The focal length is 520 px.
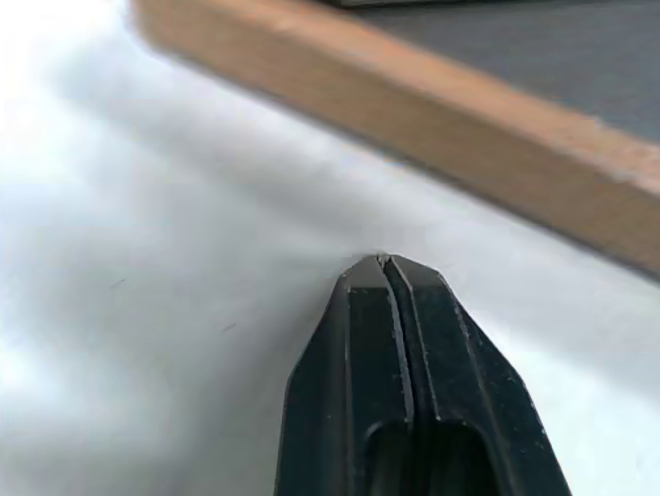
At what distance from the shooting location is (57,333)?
3.72 inches

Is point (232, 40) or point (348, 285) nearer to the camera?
point (348, 285)

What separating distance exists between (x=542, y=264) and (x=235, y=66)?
0.075 m

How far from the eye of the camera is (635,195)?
0.294 ft

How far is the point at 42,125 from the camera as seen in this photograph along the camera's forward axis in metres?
0.109

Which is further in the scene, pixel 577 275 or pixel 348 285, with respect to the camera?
pixel 577 275

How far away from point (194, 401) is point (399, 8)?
0.083 m

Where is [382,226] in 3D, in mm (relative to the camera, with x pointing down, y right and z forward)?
(-4, 10, 101)

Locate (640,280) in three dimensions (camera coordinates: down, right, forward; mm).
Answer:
(7, 64, 105)

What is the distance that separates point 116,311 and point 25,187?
0.033 metres

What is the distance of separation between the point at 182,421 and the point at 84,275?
1.33 inches

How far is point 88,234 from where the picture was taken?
0.102m

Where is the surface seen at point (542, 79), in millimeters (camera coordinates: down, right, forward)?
(-32, 40, 98)

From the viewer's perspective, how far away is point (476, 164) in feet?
0.331

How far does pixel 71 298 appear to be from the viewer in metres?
0.097

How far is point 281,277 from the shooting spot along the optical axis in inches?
3.94

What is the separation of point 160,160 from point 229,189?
0.016 m

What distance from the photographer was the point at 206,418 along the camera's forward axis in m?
0.089

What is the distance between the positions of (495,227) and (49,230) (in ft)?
0.289

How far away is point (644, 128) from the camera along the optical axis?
3.82 inches

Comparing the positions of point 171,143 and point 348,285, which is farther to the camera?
point 171,143
